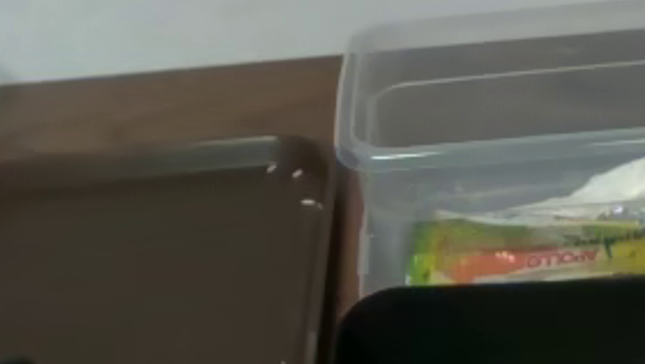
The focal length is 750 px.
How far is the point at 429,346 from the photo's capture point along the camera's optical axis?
310 millimetres

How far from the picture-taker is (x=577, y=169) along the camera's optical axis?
10.91 inches

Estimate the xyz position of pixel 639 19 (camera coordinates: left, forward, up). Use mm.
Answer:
(-165, 371, 85)

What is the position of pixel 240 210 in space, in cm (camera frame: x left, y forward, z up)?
(4.6, 44.3, -1.6)

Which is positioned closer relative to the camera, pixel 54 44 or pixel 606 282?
pixel 606 282

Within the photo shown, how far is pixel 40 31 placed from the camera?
0.64 metres

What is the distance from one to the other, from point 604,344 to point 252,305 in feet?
0.55

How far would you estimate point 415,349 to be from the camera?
311 millimetres

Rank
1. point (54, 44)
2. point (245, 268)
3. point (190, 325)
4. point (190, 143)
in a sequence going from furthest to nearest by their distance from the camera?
point (54, 44)
point (190, 143)
point (245, 268)
point (190, 325)

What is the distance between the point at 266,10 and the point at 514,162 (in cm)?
37.4

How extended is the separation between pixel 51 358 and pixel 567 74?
0.947 feet

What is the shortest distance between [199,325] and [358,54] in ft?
0.49

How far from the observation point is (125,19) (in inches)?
24.40

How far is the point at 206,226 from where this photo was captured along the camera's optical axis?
43.5 centimetres

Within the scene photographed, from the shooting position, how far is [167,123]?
0.56 metres

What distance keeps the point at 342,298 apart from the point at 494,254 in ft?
0.26

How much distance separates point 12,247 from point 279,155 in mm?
162

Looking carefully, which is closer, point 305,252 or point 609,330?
point 609,330

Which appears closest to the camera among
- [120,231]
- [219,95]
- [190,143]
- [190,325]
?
[190,325]

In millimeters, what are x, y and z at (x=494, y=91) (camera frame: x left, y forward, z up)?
(-91, 384, 48)

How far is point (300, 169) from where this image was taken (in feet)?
1.54

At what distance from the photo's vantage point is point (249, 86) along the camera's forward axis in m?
0.59

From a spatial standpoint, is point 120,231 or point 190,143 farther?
point 190,143
